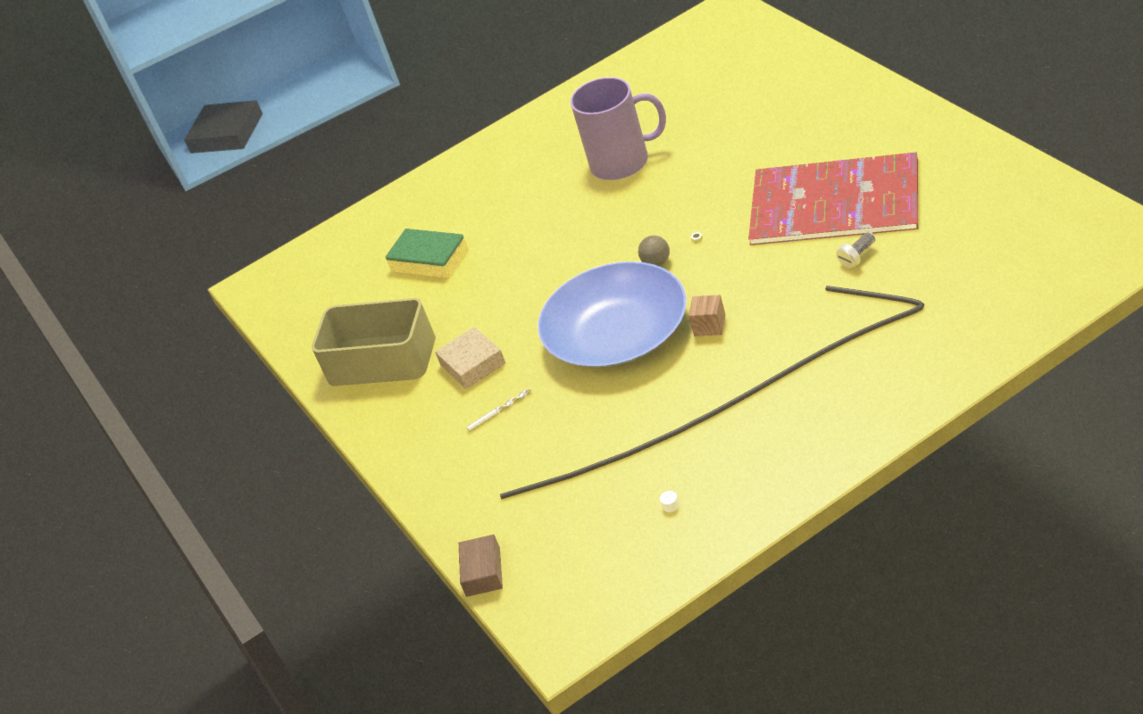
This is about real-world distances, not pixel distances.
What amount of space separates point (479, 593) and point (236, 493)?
1.304 m

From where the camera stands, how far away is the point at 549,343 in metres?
1.976

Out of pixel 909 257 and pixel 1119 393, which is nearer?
pixel 909 257

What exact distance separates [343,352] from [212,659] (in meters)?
0.889

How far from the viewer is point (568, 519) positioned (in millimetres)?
1798

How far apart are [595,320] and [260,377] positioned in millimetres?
1317

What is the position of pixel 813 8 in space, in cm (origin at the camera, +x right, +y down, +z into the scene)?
(52.9, -76.1, 362.4)

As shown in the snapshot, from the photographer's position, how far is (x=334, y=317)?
2.083m

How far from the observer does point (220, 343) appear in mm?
3284

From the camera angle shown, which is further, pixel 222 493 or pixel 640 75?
pixel 222 493

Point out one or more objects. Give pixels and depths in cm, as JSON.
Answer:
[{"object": "sponge", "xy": [427, 253], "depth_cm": 216.0}]

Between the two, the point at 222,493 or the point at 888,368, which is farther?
the point at 222,493

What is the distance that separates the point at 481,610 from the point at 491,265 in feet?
1.862

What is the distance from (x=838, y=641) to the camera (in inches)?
94.93

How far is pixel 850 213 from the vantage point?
2.035 meters

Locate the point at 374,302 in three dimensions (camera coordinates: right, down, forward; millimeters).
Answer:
(-244, -68, 2060)

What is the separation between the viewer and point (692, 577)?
169.9cm

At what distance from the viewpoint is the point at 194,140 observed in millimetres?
3771
